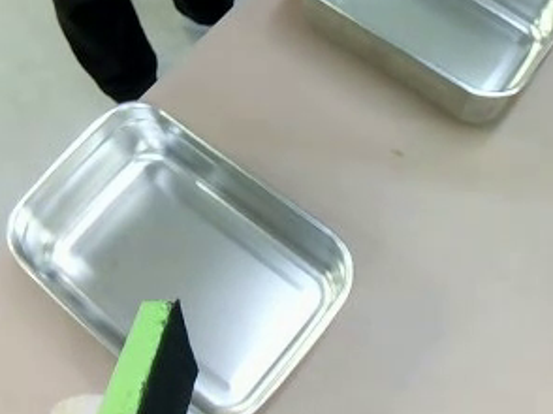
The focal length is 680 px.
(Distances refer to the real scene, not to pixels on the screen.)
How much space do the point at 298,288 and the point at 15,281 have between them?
187 mm

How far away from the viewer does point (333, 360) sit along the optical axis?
0.41 m

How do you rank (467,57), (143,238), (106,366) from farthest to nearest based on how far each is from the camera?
(467,57) → (143,238) → (106,366)

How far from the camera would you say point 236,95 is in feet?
1.57

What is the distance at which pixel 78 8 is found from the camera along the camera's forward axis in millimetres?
1179

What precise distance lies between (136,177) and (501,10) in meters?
0.30

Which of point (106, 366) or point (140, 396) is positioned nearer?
point (140, 396)

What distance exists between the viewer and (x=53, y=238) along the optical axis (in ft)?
1.38

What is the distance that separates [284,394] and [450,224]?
15.3cm

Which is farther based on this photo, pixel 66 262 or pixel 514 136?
pixel 514 136

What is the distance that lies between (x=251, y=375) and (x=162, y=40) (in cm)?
131.2

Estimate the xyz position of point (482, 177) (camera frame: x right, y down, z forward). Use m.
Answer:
(0.140, -0.018, 0.450)

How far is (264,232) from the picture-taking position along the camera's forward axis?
0.43 metres

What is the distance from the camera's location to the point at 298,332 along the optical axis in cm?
40.9

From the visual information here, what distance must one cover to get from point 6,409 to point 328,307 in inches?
8.46

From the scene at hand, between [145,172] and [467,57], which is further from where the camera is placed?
[467,57]

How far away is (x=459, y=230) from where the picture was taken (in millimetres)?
438

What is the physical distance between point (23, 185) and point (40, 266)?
118.4cm

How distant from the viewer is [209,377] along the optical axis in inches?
16.02

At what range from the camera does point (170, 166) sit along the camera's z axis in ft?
1.46

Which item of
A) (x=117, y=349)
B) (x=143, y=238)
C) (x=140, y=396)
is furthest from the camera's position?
(x=143, y=238)

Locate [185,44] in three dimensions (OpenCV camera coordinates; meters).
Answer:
(-0.220, -0.383, 1.582)

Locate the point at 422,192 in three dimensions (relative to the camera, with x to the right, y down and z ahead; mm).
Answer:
(97, -9, 448)
